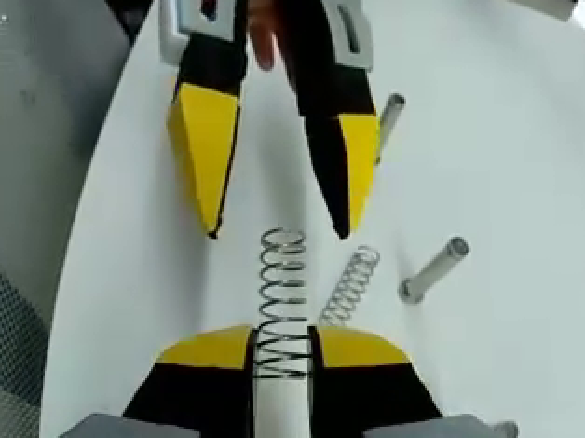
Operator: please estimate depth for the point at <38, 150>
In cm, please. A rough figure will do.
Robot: ~21 cm
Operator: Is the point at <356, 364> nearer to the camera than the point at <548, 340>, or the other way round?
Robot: the point at <356, 364>
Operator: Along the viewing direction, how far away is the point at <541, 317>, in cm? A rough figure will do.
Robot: ~23 cm
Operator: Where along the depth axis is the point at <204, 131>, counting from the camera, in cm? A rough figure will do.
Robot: ~12 cm
